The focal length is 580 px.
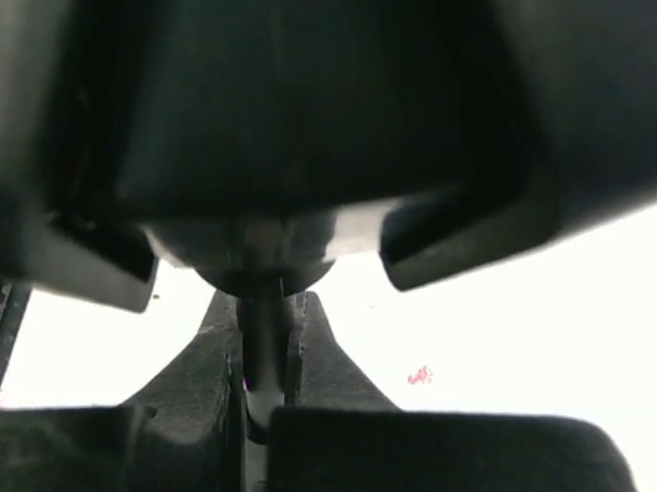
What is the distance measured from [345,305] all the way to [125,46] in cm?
30.3

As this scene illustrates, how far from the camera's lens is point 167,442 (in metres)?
0.042

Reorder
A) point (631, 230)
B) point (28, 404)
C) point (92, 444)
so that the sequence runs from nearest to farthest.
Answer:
point (92, 444) < point (28, 404) < point (631, 230)

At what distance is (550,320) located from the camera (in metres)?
0.344

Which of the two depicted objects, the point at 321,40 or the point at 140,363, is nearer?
the point at 321,40

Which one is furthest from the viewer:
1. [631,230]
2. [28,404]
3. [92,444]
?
[631,230]

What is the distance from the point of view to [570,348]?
33.5 cm

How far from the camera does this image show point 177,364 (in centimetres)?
9.5

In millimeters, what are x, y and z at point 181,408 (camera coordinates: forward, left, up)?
(76, 19, -21)

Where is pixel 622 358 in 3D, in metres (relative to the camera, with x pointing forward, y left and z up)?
(0.333, -0.164, -0.063)

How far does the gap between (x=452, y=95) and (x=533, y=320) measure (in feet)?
1.041

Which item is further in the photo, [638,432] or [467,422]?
[638,432]

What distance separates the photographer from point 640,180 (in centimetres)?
4.3

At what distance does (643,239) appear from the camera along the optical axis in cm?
37.6

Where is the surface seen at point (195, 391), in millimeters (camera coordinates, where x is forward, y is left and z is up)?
(84, 19, -21)

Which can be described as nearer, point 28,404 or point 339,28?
point 339,28

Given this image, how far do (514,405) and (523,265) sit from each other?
0.089 meters

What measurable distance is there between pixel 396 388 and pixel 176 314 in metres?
0.134

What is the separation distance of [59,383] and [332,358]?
26.9cm

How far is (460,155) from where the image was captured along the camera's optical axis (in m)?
0.052

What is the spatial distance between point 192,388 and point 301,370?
1.7cm

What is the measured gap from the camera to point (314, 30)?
48 millimetres

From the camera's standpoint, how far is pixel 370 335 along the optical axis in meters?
0.336
